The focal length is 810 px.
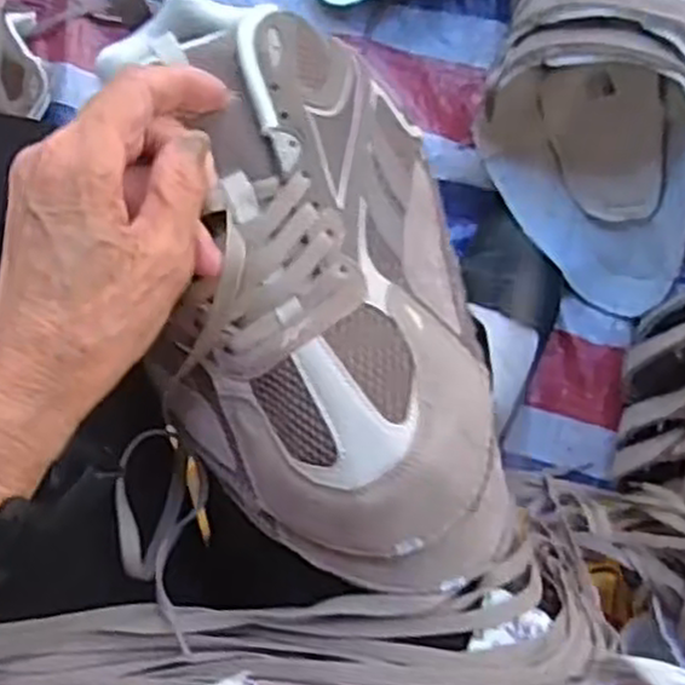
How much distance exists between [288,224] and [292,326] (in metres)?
0.042

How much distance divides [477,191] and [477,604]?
1.716 feet

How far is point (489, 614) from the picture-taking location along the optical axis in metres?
0.364

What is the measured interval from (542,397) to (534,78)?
29.1 centimetres

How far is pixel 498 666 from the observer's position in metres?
0.356

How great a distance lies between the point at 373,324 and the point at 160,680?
0.595 feet

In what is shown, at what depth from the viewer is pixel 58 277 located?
25.7 centimetres

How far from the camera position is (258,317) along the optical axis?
33.4 centimetres

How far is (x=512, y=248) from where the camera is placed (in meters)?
0.779

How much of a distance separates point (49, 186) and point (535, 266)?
1.884 feet

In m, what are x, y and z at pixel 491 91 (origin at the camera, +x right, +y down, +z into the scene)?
(0.118, -0.208, 0.697)

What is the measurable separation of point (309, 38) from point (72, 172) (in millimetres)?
150

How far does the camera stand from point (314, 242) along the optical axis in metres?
0.337

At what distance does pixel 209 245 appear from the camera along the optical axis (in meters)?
0.311

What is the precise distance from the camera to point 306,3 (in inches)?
31.53

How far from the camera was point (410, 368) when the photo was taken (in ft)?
1.084

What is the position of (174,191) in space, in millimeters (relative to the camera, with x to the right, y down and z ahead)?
(-62, -55, 287)

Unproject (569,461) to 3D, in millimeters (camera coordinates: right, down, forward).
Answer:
(204, 110, 803)
